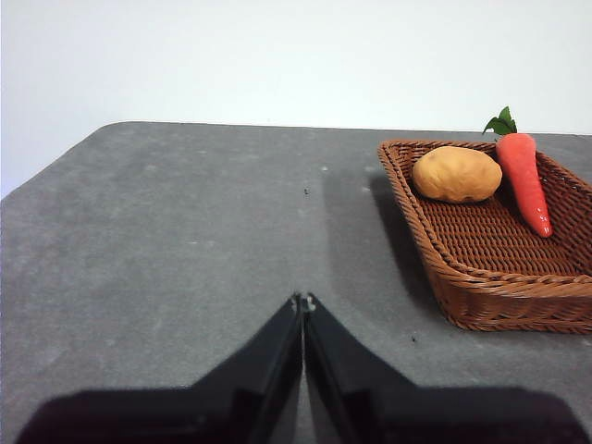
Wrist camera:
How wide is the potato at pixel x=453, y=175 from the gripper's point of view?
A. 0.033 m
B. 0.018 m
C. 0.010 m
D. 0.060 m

D.

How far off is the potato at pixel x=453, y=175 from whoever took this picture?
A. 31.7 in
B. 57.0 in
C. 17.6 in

C.

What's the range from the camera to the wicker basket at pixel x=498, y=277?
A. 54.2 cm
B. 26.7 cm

B.

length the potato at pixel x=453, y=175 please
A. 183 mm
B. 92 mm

B.

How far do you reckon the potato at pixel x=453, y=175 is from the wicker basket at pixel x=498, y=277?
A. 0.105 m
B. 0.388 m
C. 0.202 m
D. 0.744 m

C.

